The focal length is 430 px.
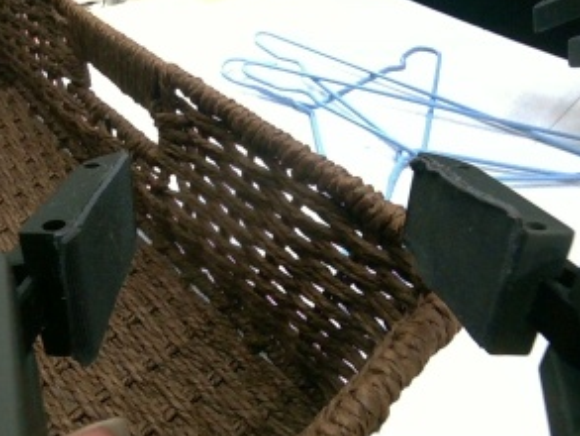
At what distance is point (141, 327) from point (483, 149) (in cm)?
32.3

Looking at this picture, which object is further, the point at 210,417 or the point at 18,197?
the point at 18,197

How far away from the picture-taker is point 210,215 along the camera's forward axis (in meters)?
0.198

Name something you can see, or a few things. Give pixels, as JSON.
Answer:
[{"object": "hangers", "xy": [377, 76]}]

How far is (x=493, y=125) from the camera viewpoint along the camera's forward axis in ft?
1.388

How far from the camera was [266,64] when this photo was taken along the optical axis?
43.5 cm

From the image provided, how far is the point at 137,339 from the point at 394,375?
6.00 inches

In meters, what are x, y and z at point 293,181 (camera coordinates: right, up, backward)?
(0.001, 0.013, -0.154)

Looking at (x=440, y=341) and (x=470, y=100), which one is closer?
(x=440, y=341)

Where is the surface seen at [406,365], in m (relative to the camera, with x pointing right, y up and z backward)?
(0.025, -0.033, -0.098)

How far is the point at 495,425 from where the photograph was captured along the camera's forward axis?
217 millimetres

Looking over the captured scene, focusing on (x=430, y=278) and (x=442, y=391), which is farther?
(x=442, y=391)

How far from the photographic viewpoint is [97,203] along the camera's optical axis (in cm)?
8.3

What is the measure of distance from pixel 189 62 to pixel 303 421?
1.129 feet

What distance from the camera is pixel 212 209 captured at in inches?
7.69

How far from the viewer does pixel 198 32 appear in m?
0.462

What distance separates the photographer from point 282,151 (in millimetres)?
152
